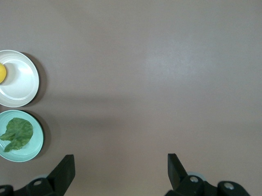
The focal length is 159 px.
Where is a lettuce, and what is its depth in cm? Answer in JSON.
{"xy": [17, 133], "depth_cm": 56.9}
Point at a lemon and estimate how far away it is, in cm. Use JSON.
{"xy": [2, 73], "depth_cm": 52.3}
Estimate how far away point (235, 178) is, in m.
0.58
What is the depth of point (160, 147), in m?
0.58
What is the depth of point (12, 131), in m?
0.57
